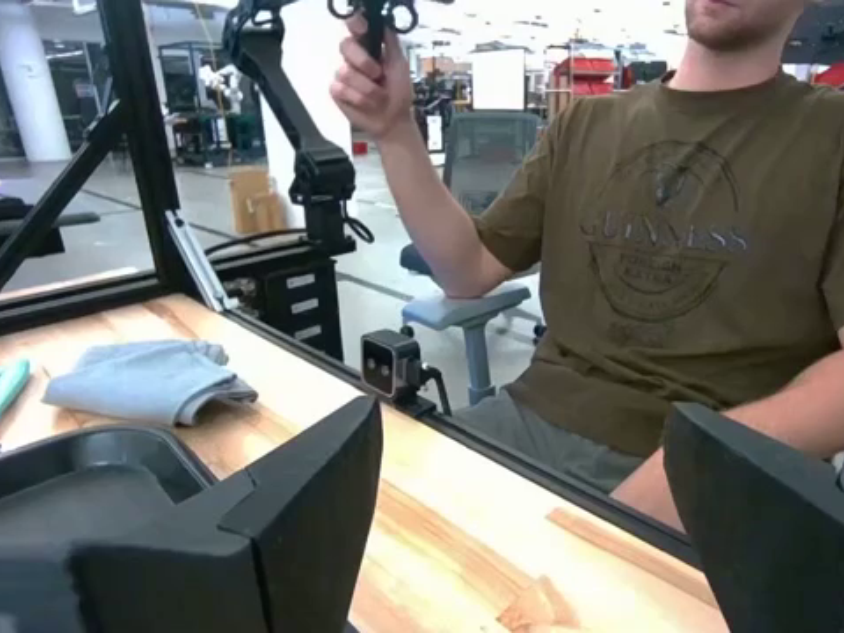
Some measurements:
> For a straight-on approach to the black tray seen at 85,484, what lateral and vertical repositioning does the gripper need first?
26.5cm to the left and 17.2cm down, roughly.
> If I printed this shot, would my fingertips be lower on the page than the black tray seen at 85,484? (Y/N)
N.
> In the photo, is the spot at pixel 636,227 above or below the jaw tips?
In the photo, the spot at pixel 636,227 is above the jaw tips.
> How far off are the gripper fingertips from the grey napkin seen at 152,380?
Close to 43.0cm.
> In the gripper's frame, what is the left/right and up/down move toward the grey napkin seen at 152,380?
It's 26.4cm to the left and 14.1cm down in the gripper's frame.
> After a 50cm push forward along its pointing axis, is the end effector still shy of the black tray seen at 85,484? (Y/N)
N
